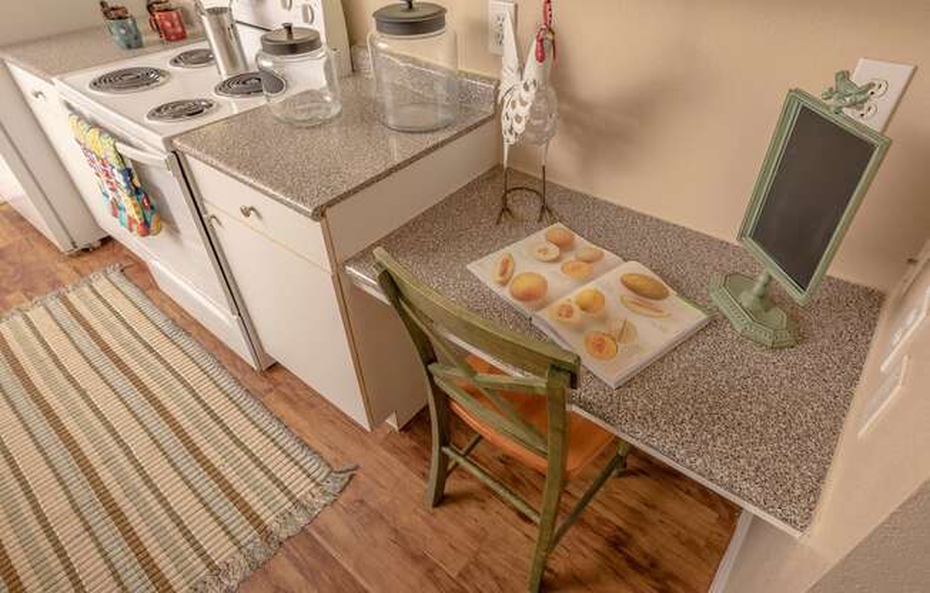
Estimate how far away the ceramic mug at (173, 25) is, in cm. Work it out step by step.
Endpoints: (156, 24), (186, 24)
True size ≈ 11.0 cm
Size in the image = 186 - 156 = 30 px
Focal length ≈ 530 px
Distance = focal length × true size / size in the image = 530 × 11.0 / 30 = 194.3 cm
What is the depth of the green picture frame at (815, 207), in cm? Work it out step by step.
Endpoints: (846, 115), (768, 272)
True size ≈ 26.8 cm
Size in the image = √((846 - 768)² + (272 - 115)²) = 175 px
Distance = focal length × true size / size in the image = 530 × 26.8 / 175 = 81.2 cm
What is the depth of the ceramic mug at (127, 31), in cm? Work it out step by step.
Endpoints: (120, 18), (131, 49)
True size ≈ 11.6 cm
Size in the image = √((131 - 120)² + (49 - 18)²) = 33 px
Distance = focal length × true size / size in the image = 530 × 11.6 / 33 = 186.3 cm
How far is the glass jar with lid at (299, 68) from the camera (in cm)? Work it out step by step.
Endpoints: (299, 25), (299, 126)
True size ≈ 28.0 cm
Size in the image = 126 - 25 = 101 px
Distance = focal length × true size / size in the image = 530 × 28.0 / 101 = 146.9 cm
